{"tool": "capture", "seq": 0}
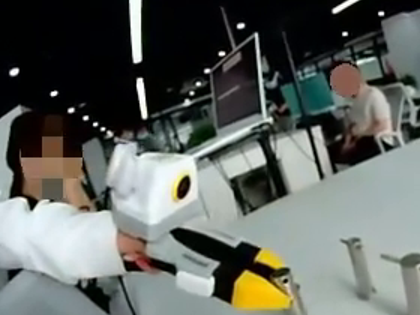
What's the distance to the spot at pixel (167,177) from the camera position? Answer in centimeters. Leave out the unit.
26.7

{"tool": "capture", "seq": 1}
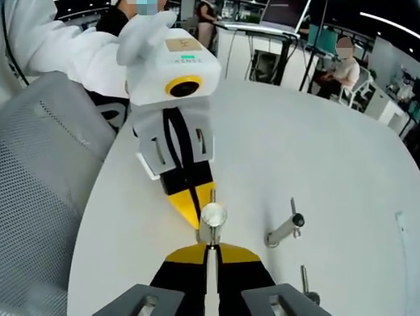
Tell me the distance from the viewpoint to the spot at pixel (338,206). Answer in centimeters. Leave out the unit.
20.2

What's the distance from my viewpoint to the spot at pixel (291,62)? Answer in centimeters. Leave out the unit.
159.0

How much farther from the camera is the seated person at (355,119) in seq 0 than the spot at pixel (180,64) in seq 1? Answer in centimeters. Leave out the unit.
220.6

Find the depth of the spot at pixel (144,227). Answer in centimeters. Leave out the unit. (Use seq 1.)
16.9

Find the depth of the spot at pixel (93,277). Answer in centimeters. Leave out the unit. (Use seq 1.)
11.8

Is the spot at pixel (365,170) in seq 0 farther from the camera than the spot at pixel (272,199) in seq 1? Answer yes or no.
Yes.

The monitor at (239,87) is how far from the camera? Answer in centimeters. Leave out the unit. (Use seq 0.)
92.4

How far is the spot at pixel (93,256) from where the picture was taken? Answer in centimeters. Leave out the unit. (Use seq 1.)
13.4

